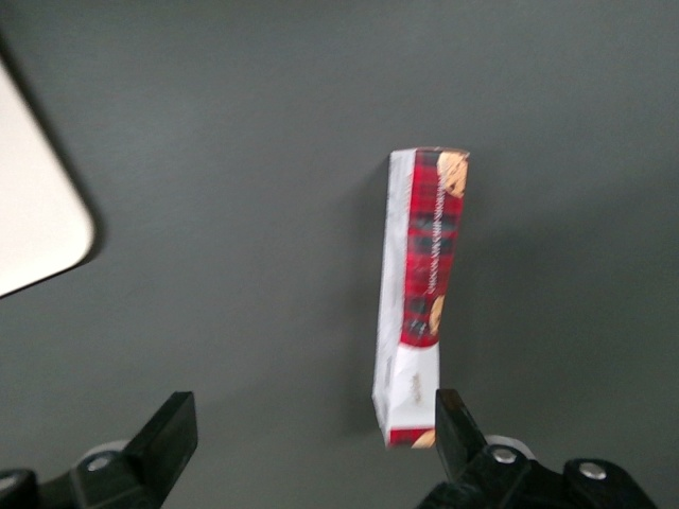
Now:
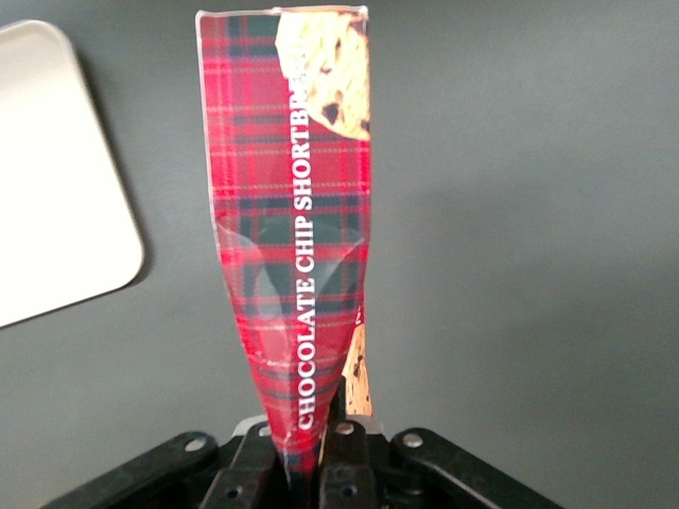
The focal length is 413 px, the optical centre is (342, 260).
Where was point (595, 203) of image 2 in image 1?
[580, 133]
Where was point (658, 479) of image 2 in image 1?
[624, 382]
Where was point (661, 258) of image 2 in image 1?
[636, 184]
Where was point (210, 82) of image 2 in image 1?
moved
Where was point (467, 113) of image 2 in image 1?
[456, 42]
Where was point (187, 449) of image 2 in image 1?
on the gripper
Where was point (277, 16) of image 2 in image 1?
moved
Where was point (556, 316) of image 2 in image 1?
[544, 248]
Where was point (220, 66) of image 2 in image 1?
moved
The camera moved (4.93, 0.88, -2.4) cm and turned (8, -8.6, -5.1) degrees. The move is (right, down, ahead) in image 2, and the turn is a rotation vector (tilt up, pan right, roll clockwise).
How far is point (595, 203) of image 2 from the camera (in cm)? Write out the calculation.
Match in image 1: (580, 133)
Lens distortion: small
With the camera's turn undone = (580, 133) rotated by (-8, 8.6, 5.1) degrees = (671, 210)
Parallax in x = 671 - 595 = 76 px
Pixels from centre = 671 - 342 = 329 px
Depth = (focal length · move right - pixels from centre · move ahead) / parallax = (413 · 4.93 - 329 · (-2.4)) / 76 = (2036.09 - (-789.6)) / 76 = 2825.69 / 76 = 37.2 cm
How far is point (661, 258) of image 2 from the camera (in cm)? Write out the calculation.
Match in image 1: (636, 184)
Lens distortion: small
With the camera's turn undone = (636, 184) rotated by (-8, 8.6, 5.1) degrees = (741, 269)
Parallax in x = 741 - 661 = 80 px
Pixels from centre = 741 - 342 = 399 px
Depth = (focal length · move right - pixels from centre · move ahead) / parallax = (413 · 4.93 - 399 · (-2.4)) / 80 = (2036.09 - (-957.6)) / 80 = 2993.69 / 80 = 37.4 cm
